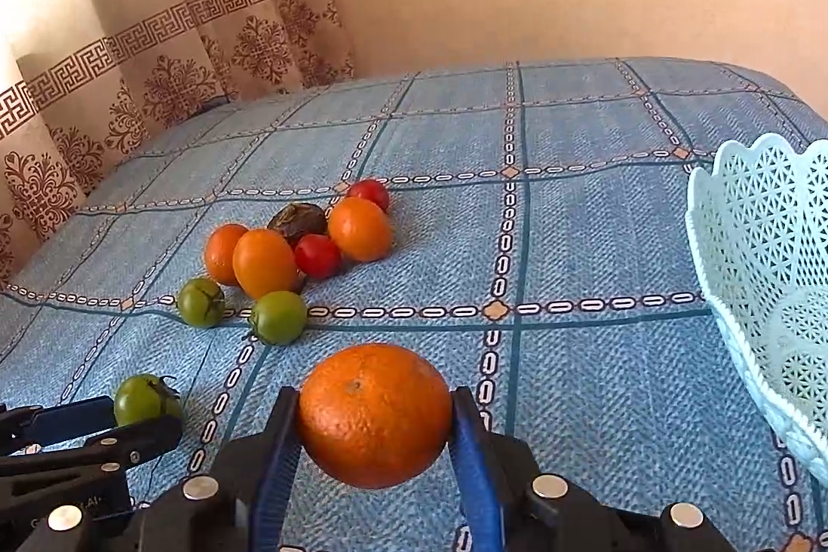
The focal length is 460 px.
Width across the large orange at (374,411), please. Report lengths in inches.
roughly 1.4 inches
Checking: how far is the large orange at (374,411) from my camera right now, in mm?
roughly 101 millimeters
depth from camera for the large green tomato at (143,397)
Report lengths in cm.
roughly 19.8 centimeters
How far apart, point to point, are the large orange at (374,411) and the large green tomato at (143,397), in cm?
roughly 14.9 centimeters
